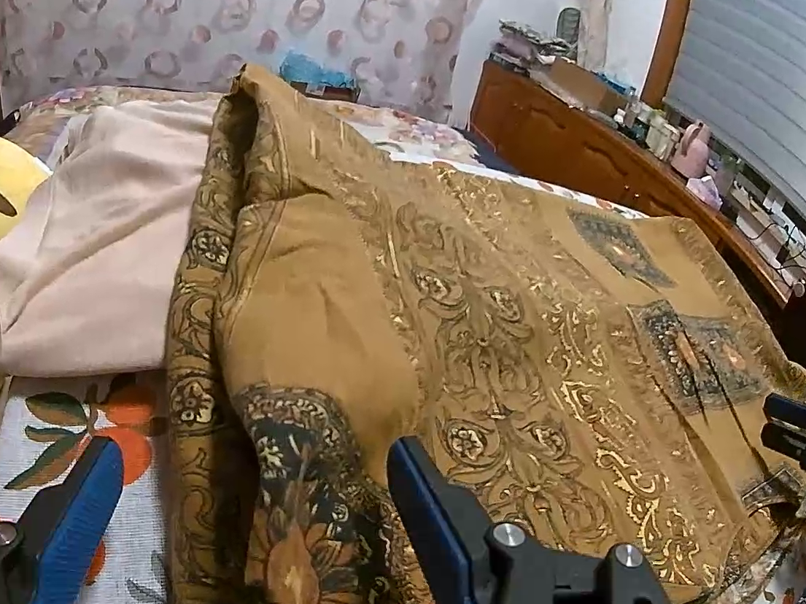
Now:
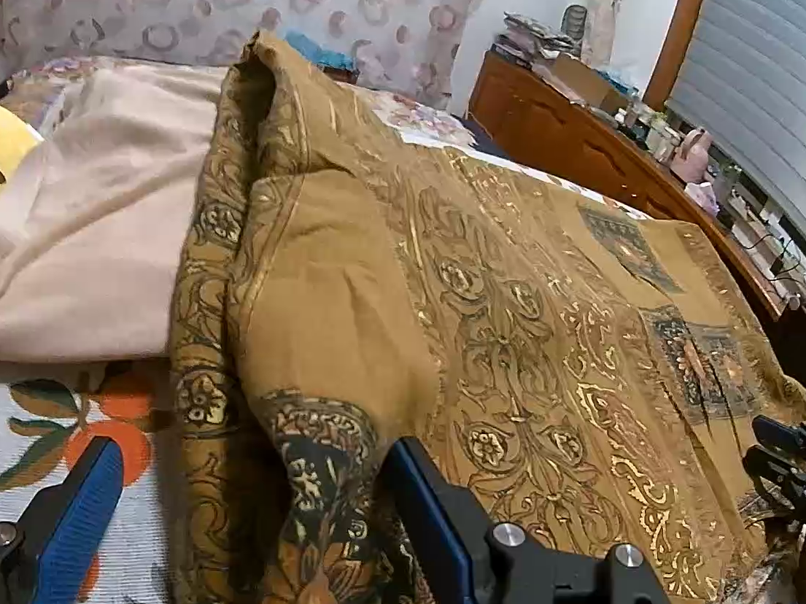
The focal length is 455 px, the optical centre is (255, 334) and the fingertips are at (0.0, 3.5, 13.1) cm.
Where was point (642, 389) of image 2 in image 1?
[631, 383]
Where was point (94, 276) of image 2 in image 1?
[99, 299]
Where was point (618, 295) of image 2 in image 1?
[605, 294]
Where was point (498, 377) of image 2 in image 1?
[478, 377]
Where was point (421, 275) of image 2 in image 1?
[399, 284]
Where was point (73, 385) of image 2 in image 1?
[82, 397]
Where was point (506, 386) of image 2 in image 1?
[486, 386]
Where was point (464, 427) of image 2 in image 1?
[444, 423]
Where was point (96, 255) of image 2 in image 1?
[101, 280]
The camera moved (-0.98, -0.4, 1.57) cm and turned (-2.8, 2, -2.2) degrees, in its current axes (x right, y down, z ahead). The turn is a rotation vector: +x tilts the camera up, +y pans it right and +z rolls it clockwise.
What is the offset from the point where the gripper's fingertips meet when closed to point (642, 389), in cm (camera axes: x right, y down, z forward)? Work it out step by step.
Same point in image 1: (631, 383)
Lens distortion: too large to triangulate
Depth ≈ 17.0 cm
Right of the camera ≈ 20.2 cm
Down from the camera ≈ 2.8 cm
Offset = (right, down, depth) - fingertips = (20.2, 2.8, 17.0) - (0.0, 3.5, 13.1) = (20.2, -0.7, 3.9) cm
Between the fingers? no
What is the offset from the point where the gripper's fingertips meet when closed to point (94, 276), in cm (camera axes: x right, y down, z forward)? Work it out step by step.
Same point in image 1: (99, 299)
Lens distortion: small
With the camera's turn undone = (99, 299) rotated by (2.8, -2, 2.2) degrees = (82, 270)
Parallax in x = 82 - 94 = -12 px
Pixels from centre = 82 - 255 = -173 px
Depth = (focal length * move right - pixels from centre * move ahead) / parallax = (455 * (-0.98) - (-173) * 1.57) / (-12) = (-445.9 - (-271.61)) / (-12) = -174.29 / (-12) = 14.5 cm
Right of the camera ≈ -5.4 cm
Down from the camera ≈ -1.9 cm
Offset = (right, down, depth) - fingertips = (-5.4, -1.9, 14.5) - (0.0, 3.5, 13.1) = (-5.4, -5.4, 1.4) cm
Between the fingers? no
